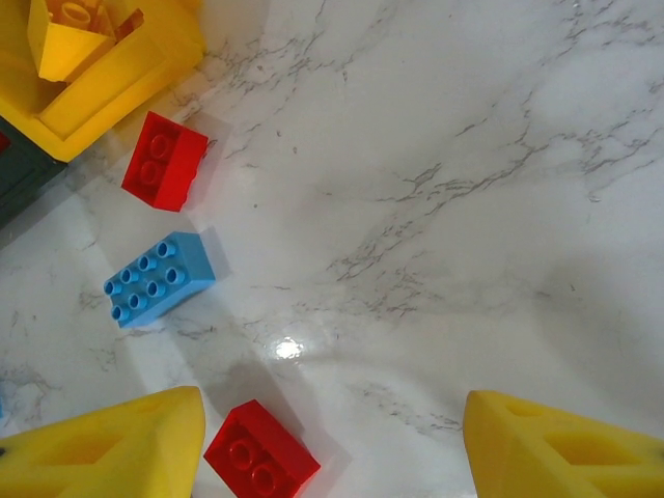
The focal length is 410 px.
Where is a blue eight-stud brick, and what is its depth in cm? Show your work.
Position in the image: (158, 278)
Edge pixels: (111, 309), (205, 250)
Span in the image = sqrt((205 - 111)^2 + (309 - 250)^2) = 111 px
True span ≈ 6.5 cm
Depth = focal length * true span / span in the image = 410 * 6.5 / 111 = 24.0 cm
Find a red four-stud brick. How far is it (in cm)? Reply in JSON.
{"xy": [259, 457], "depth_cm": 19.2}
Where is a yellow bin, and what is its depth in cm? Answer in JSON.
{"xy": [114, 83], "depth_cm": 22.4}
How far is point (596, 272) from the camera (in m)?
0.15
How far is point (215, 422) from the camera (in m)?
0.23
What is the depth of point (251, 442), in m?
0.20
